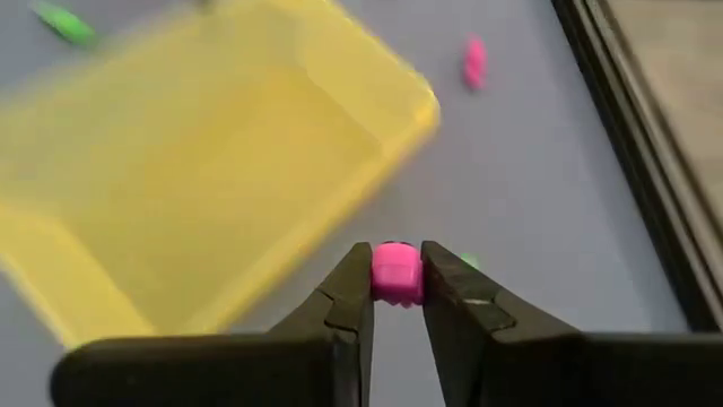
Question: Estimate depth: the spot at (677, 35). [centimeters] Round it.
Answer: 35

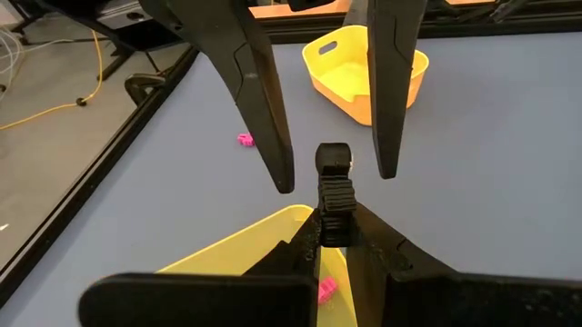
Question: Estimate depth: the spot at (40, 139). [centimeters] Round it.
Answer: 205

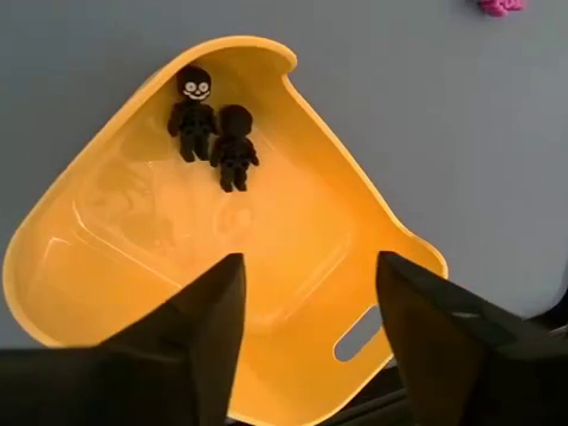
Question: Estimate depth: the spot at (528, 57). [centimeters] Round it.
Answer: 22

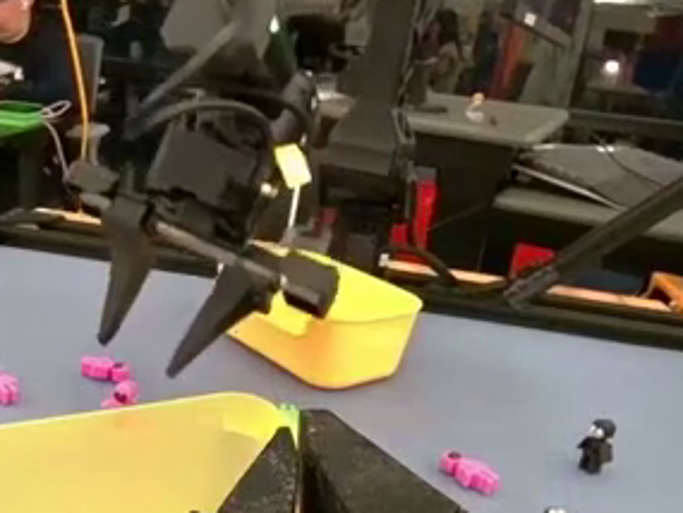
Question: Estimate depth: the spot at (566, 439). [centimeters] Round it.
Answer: 54

